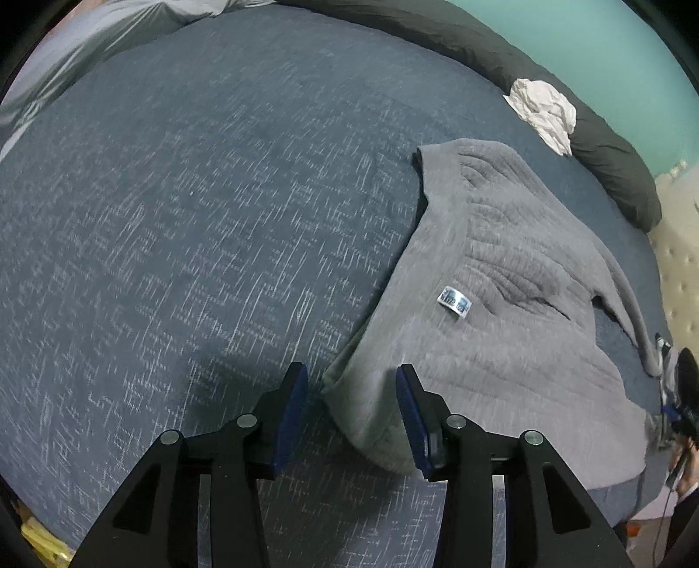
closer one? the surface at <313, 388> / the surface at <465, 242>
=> the surface at <313, 388>
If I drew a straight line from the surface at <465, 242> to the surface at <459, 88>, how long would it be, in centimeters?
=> 50.9cm
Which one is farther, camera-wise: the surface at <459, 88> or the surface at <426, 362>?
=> the surface at <459, 88>
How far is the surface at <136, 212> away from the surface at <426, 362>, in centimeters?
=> 21.8cm
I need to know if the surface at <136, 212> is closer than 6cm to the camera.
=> no
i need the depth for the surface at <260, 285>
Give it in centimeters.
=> 15.6cm
